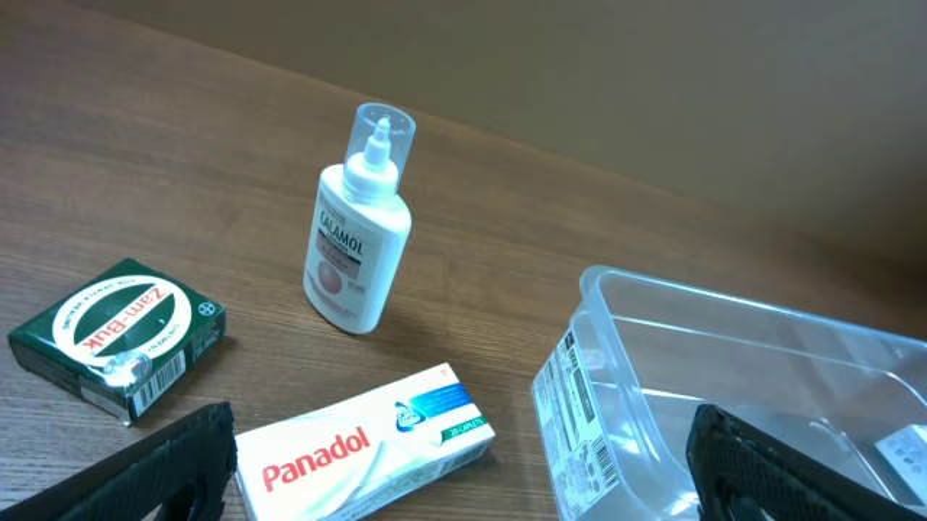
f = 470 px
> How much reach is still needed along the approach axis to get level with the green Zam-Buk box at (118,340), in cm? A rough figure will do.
Approx. 11 cm.
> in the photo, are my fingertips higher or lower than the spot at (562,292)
In the photo, the fingertips appear lower than the spot at (562,292).
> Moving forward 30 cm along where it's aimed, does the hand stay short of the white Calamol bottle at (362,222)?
no
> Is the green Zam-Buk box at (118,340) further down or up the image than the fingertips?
The green Zam-Buk box at (118,340) is further up in the image.
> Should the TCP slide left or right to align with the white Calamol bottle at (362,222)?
Left, as far as I can tell.
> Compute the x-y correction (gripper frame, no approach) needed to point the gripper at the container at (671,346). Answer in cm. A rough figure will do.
The alignment correction needed for the container at (671,346) in the gripper frame is 13 cm to the right and 11 cm down.
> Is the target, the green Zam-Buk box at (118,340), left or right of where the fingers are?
For the green Zam-Buk box at (118,340), it's left.
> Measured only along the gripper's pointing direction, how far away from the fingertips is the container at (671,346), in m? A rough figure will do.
About 0.18 m.
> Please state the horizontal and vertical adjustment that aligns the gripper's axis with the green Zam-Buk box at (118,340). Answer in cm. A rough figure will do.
It's 16 cm to the left and 6 cm down in the gripper's frame.
